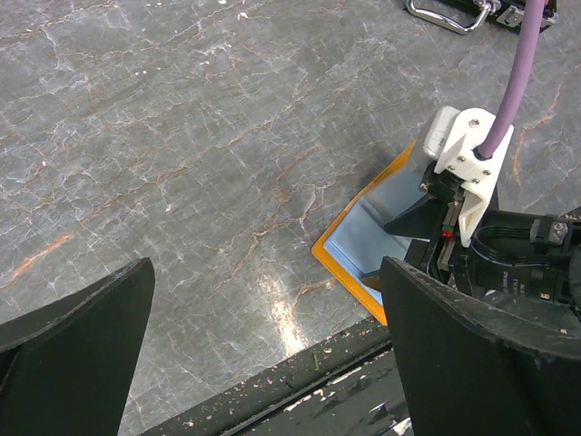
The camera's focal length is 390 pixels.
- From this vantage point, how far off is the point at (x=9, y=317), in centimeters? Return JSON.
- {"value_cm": 28.2}
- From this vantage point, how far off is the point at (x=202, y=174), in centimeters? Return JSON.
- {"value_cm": 35.3}
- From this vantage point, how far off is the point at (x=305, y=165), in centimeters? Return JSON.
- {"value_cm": 38.8}
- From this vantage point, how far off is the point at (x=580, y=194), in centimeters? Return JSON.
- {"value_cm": 50.3}
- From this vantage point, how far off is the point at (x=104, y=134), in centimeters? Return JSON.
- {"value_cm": 33.3}
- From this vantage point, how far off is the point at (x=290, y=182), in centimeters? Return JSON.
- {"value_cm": 37.9}
